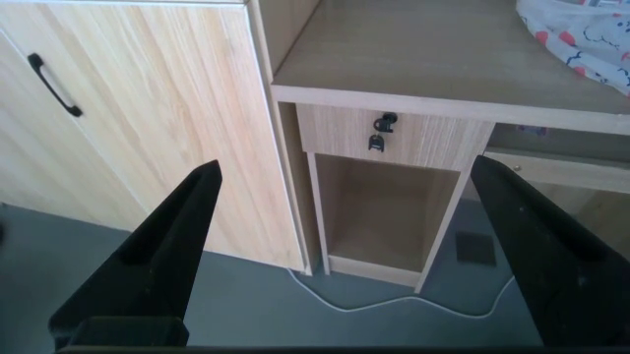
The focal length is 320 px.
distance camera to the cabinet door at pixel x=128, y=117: 58cm.
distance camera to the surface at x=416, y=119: 45cm.
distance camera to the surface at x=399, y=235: 89cm.
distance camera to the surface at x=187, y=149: 60cm.
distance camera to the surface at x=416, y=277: 85cm.
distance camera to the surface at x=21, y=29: 49cm.
